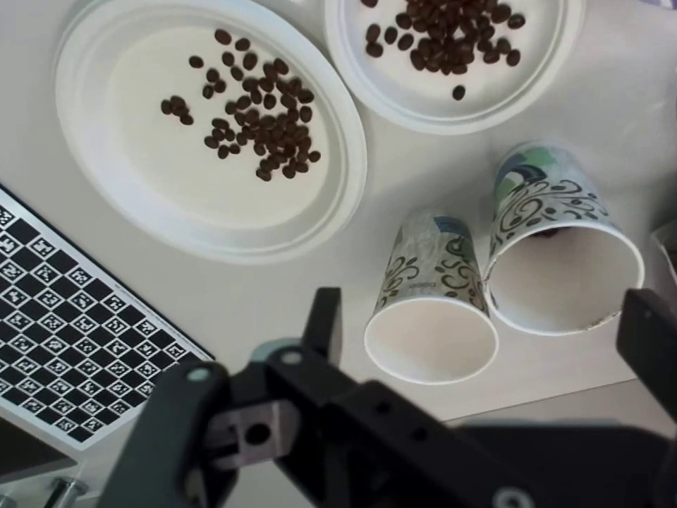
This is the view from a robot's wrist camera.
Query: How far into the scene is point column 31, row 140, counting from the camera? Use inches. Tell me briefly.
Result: The camera depth at point column 31, row 140 is 16.6 in.
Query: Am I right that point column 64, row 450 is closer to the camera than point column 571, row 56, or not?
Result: No
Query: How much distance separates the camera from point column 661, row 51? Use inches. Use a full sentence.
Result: In this image, the depth of point column 661, row 51 is roughly 11.7 in.
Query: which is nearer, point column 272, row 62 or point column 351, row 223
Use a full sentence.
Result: From the camera's viewpoint, the closer of point column 272, row 62 and point column 351, row 223 is point column 272, row 62.
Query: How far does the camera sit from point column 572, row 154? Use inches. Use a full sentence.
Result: Point column 572, row 154 lies at roughly 13.7 in from the camera.
